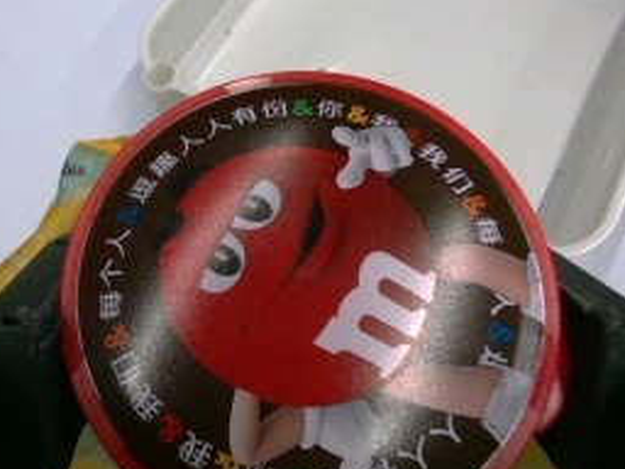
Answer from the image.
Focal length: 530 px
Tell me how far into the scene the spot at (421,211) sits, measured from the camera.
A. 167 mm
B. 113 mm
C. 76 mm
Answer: C
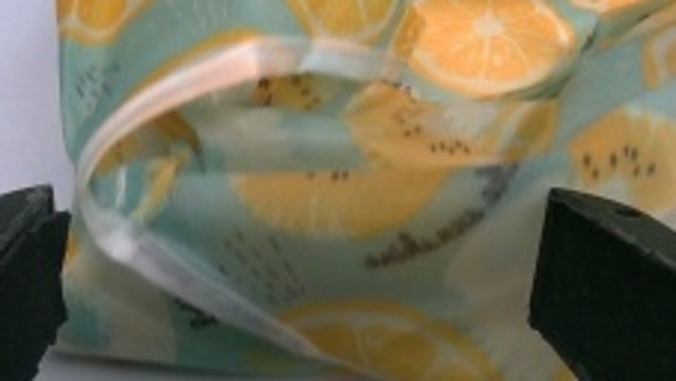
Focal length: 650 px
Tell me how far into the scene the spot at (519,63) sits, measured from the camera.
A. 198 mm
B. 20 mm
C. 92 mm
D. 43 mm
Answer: A
